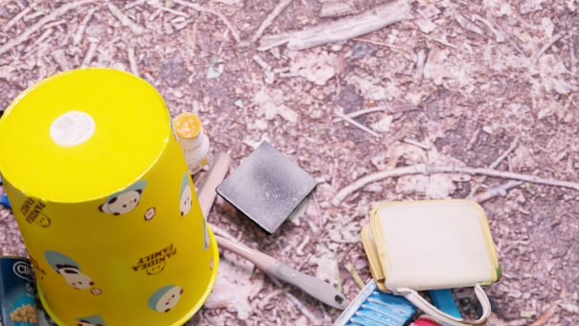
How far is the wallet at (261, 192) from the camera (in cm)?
117.2
